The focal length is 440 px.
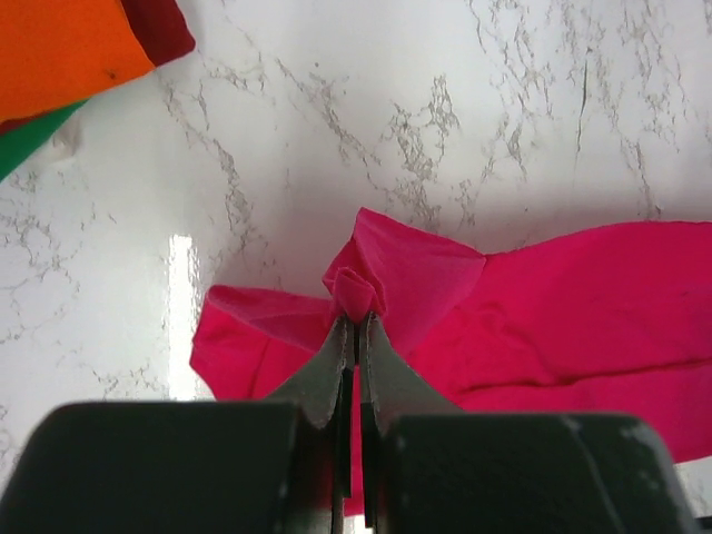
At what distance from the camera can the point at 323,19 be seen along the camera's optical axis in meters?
0.353

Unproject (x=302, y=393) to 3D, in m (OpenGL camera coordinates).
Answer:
(-0.011, -0.023, -0.082)

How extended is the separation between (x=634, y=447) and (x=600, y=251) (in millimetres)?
472

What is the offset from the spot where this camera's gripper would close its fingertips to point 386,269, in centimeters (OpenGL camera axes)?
(1.5, 1.8, -8.2)

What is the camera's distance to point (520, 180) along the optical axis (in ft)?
1.373

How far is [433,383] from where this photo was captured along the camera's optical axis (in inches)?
16.42

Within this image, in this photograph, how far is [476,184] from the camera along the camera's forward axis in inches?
16.04

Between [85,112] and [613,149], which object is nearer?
[85,112]

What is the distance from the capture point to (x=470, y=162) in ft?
1.321

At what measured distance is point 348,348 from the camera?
0.113 meters

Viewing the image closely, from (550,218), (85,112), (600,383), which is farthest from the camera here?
(600,383)

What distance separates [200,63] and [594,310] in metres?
0.440

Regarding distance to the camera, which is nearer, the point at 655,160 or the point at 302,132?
the point at 302,132

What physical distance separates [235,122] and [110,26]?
12.0cm

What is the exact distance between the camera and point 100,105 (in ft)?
1.053

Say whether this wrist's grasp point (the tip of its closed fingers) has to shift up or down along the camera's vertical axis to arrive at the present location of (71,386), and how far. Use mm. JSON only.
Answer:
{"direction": "down", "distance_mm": 75}

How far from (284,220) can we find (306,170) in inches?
1.81

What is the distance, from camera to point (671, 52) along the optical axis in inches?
17.48

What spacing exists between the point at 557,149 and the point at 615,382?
26.1 cm

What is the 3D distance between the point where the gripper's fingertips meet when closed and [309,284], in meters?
0.234

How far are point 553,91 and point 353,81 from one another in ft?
0.649

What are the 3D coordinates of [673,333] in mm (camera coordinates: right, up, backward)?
(355, -74, -492)

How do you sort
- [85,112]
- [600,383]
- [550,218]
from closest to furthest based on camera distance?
1. [85,112]
2. [550,218]
3. [600,383]

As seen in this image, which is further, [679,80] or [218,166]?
[679,80]

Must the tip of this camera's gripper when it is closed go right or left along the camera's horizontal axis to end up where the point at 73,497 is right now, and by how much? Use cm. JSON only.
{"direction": "left", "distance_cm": 1.8}

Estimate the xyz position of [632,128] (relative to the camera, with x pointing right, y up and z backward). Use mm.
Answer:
(278, 144, -444)

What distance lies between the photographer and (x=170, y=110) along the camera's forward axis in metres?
0.334
